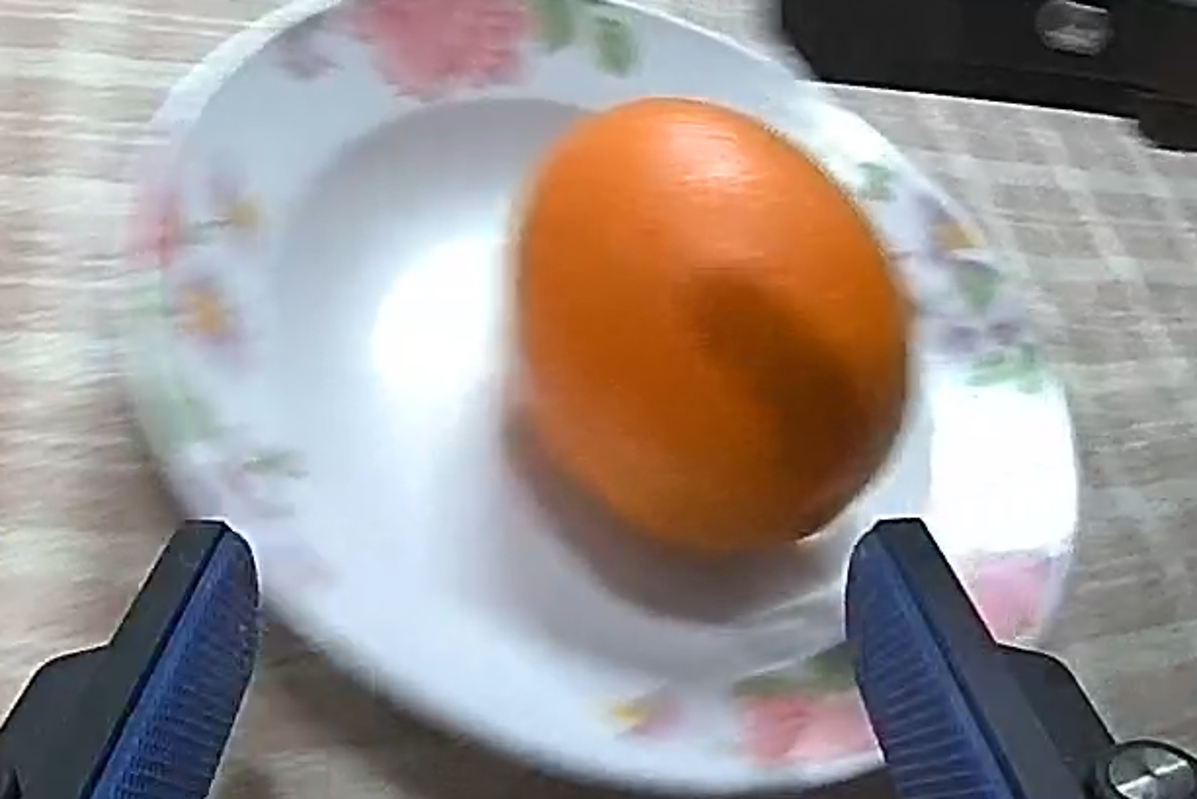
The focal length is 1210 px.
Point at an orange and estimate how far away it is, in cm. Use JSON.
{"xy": [705, 325], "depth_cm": 18.2}
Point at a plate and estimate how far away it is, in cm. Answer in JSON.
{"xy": [207, 383], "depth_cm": 17.7}
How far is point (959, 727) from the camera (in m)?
0.08
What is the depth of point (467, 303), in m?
0.24
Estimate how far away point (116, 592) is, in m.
0.17
